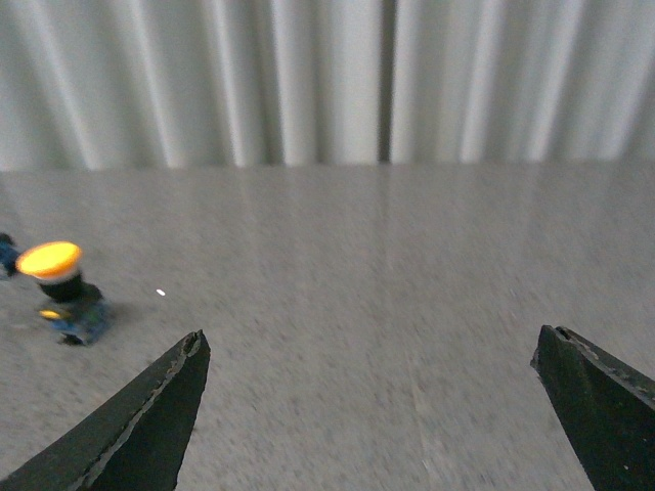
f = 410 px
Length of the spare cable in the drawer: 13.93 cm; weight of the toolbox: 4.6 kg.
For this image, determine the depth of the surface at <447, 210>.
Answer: 519 mm
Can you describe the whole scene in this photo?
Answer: A speckled grey surface stretches back to a pale, pleated curtain. Two dark gripper fingers reach in from the lower corners, and a small pushbutton with a yellow-orange cap stands at the left. Part of another dark and blue object shows at the left edge.
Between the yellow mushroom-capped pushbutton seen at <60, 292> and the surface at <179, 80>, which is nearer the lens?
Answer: the yellow mushroom-capped pushbutton seen at <60, 292>
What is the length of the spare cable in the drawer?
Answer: 13.93 cm
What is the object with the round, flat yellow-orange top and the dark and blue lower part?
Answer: It looks like a mushroom-capped pushbutton.
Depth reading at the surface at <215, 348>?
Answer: 315 mm
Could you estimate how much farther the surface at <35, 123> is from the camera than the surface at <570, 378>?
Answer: 597 mm
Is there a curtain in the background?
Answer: Yes, a curtain hangs across the background.
